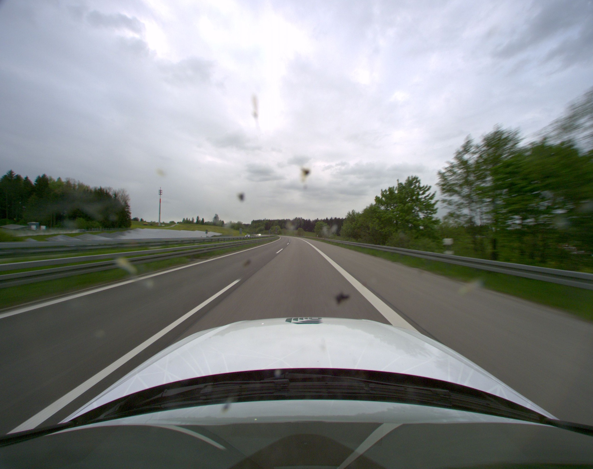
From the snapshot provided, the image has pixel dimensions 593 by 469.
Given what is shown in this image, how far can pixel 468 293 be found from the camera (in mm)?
5614

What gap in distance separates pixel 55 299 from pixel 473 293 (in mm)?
10504

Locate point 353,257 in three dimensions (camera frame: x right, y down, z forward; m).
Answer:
(3.58, 1.59, 14.98)

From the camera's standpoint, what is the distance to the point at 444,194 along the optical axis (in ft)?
60.9

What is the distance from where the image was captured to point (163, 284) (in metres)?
7.13

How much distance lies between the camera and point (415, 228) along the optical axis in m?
28.9

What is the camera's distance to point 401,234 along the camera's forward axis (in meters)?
26.2

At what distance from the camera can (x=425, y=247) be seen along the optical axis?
79.2 ft

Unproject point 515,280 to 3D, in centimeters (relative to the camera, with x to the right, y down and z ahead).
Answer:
(557, 120, 575)

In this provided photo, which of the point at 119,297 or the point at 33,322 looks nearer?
the point at 33,322

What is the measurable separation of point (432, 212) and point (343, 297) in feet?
93.0

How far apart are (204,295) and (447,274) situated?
805 cm

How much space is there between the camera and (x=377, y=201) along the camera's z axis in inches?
1321

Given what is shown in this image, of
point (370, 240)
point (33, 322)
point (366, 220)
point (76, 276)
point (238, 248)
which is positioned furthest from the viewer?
point (366, 220)

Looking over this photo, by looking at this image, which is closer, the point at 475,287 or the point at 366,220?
the point at 475,287

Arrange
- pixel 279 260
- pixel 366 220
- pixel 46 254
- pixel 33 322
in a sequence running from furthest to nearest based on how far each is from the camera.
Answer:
1. pixel 366 220
2. pixel 279 260
3. pixel 46 254
4. pixel 33 322

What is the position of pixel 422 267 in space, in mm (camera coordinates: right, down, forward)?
(5207, 1455, 9472)

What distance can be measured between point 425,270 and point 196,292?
8597 millimetres

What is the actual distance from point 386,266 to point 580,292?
590 cm

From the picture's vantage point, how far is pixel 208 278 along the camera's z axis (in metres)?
8.20

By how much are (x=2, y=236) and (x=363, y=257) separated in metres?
38.0

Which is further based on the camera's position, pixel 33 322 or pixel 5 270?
pixel 5 270

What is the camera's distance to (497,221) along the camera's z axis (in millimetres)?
16870
